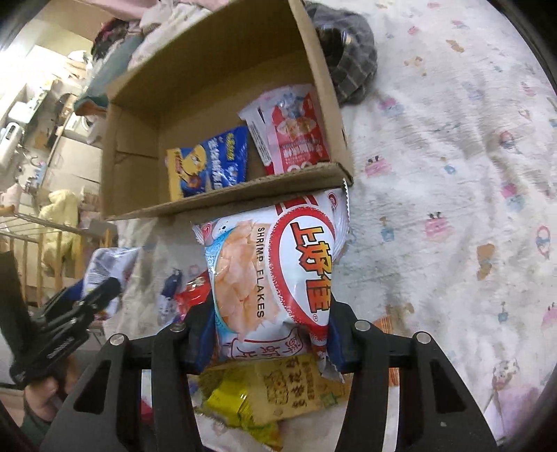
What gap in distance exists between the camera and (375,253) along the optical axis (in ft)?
0.475

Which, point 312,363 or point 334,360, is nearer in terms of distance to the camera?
point 334,360

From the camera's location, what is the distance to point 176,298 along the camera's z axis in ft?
0.779

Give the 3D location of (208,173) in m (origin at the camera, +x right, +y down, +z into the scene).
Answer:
(-0.067, -0.063, 0.220)

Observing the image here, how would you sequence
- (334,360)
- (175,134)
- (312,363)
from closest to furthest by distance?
(334,360) → (312,363) → (175,134)

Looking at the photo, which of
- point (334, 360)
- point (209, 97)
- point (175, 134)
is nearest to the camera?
point (334, 360)

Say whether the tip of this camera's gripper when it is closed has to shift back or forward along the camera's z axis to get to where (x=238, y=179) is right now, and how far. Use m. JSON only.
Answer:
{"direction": "forward", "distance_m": 0.079}

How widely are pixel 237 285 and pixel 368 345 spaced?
0.061m

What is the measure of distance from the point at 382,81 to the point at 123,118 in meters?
0.342

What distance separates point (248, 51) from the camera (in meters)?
0.180

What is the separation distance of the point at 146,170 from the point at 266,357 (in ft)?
1.015

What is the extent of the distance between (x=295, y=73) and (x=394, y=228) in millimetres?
189

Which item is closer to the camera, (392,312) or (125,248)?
(392,312)

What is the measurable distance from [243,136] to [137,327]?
32.9 cm

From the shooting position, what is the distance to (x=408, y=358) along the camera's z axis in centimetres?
6.1

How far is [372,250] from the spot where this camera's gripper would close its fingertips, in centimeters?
8.1

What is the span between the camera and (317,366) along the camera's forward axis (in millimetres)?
122

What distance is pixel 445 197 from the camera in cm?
12.1

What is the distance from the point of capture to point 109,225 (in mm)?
1368

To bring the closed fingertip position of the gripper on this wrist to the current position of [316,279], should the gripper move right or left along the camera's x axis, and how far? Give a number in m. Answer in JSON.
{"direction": "right", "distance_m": 0.019}

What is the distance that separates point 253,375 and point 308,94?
247mm

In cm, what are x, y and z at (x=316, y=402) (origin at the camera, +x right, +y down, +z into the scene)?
(3.1, 11.5, 10.8)

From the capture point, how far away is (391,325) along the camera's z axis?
0.411 feet

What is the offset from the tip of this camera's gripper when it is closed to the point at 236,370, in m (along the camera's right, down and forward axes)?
(-0.026, 0.068, 0.006)

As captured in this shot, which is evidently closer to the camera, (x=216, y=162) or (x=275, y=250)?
(x=275, y=250)

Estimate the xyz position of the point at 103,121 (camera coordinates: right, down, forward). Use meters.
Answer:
(-0.690, -0.457, 0.604)

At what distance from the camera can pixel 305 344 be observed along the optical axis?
83mm
